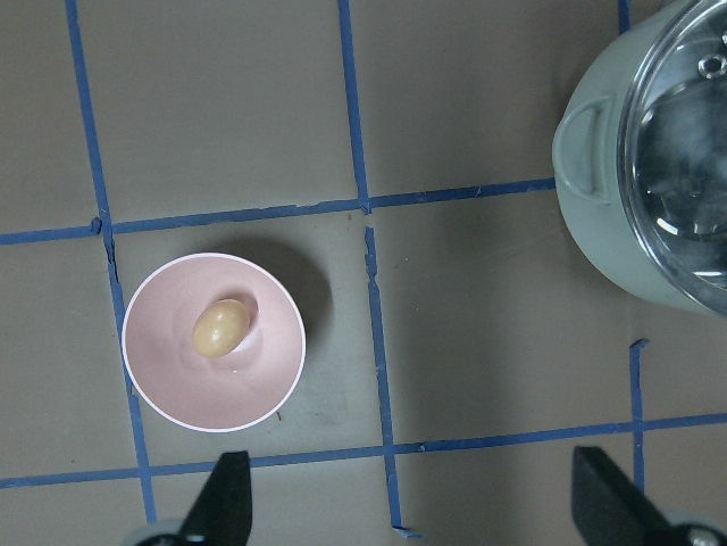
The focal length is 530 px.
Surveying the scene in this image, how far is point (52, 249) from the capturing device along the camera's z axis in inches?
19.23

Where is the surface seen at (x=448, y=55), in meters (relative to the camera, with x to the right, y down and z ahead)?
(0.072, -0.194, 0.464)

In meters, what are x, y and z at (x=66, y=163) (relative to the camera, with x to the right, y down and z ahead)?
(-0.273, -0.102, 0.478)

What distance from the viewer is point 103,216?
1.593 feet

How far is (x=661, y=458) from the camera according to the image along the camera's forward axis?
507 mm

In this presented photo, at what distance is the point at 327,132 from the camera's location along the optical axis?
18.65 inches

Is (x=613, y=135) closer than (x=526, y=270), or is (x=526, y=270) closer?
(x=613, y=135)

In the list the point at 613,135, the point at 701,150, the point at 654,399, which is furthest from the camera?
the point at 654,399

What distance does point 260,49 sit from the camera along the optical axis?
1.526 ft

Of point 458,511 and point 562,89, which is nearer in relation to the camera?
point 562,89

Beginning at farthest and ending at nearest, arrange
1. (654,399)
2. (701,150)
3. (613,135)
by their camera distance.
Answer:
(654,399) → (701,150) → (613,135)

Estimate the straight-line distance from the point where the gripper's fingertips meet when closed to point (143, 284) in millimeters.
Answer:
324

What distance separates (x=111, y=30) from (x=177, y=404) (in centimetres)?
33.2

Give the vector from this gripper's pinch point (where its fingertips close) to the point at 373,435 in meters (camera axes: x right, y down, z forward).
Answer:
(-0.006, 0.096, 0.347)

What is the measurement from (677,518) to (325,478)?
347mm

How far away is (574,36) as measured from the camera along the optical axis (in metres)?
0.46

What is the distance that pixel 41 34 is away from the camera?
46.4 cm

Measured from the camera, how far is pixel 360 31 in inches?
18.22

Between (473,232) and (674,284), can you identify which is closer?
(674,284)

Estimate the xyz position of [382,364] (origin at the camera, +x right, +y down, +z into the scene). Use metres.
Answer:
(0.015, 0.085, 0.499)

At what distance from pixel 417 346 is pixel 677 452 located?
0.27 m

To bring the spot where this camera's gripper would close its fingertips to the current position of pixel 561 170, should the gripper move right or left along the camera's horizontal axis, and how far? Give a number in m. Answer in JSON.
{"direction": "right", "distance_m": 0.120}

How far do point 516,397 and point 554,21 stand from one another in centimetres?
34.1

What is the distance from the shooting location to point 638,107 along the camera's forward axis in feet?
1.13

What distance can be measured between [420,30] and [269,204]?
0.668 ft

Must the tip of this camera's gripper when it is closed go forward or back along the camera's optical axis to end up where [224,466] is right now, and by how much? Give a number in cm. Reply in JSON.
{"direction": "back", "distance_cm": 2.5}

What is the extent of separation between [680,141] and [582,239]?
11.6 centimetres
